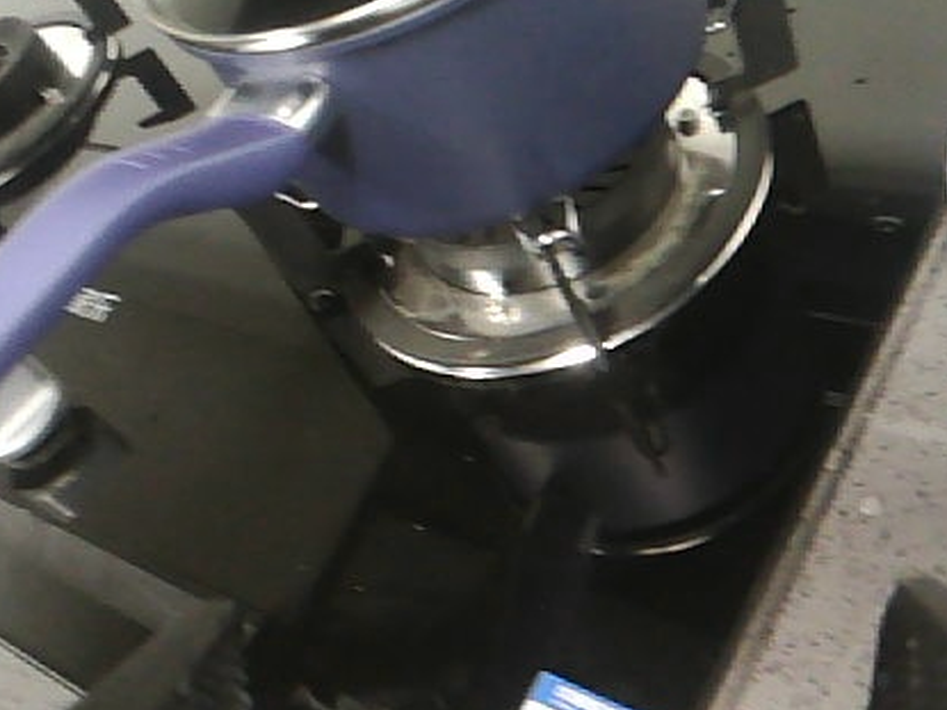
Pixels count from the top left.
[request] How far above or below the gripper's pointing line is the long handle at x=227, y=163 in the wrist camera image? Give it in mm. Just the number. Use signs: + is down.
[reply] -18
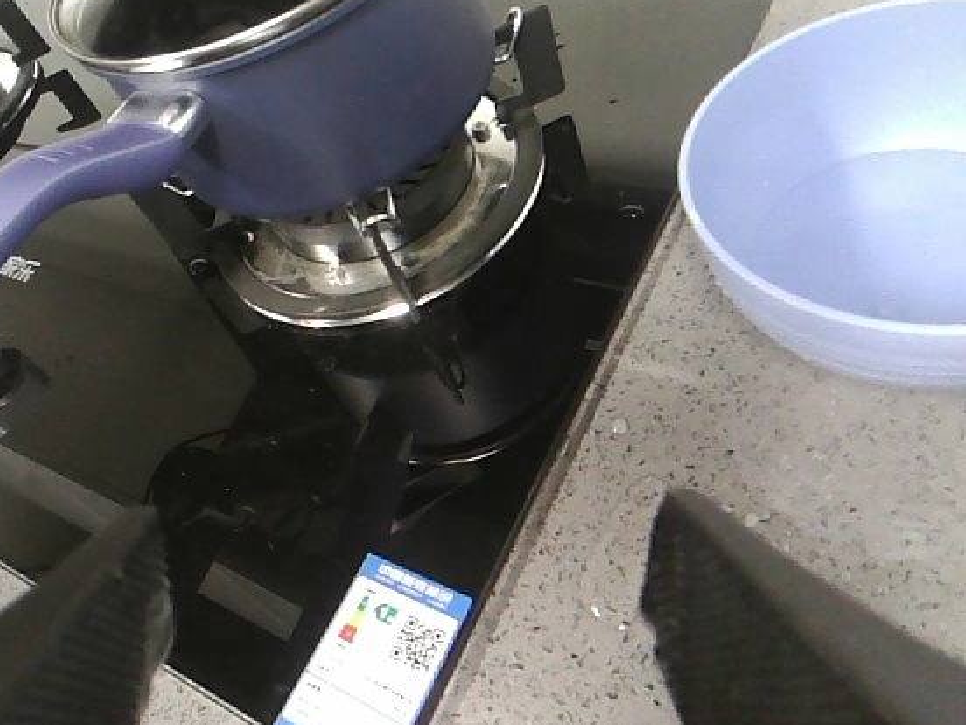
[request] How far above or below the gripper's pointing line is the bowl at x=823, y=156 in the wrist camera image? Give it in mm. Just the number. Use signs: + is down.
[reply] -14
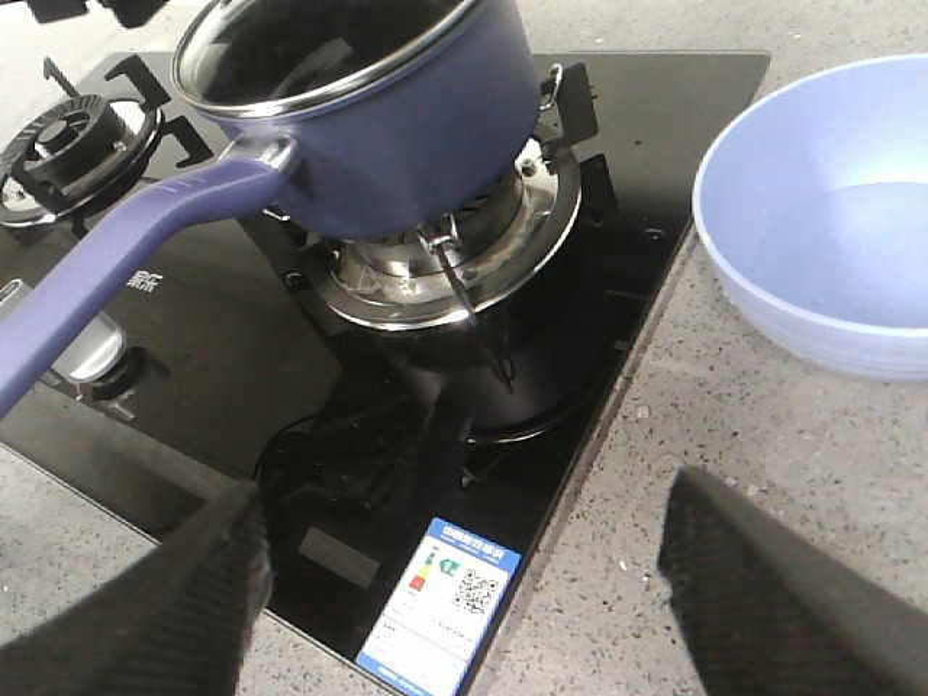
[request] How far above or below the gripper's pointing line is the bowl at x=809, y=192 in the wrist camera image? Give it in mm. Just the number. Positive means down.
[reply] -14
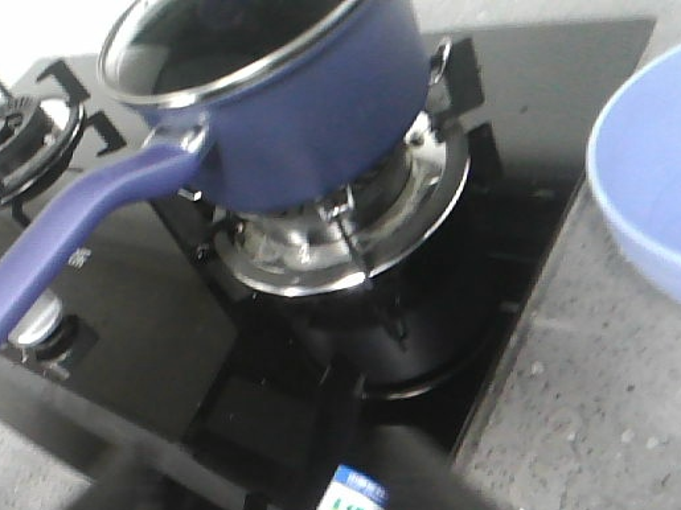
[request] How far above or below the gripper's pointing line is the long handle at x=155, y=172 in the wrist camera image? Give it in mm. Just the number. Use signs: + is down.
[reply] -23
